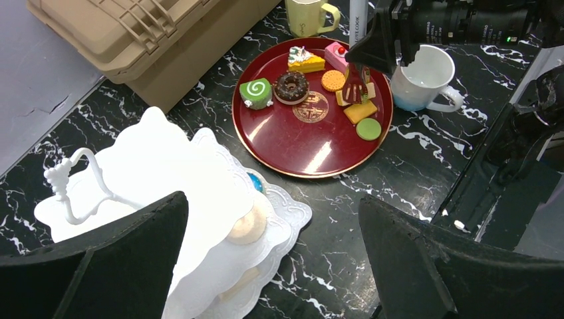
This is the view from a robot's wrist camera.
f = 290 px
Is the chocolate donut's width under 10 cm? yes
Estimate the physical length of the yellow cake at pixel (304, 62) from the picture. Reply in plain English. I'd guess 7.4 cm.
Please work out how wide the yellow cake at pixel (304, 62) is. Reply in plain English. Approximately 4.0 cm.
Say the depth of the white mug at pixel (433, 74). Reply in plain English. Roughly 50.5 cm from the viewpoint.
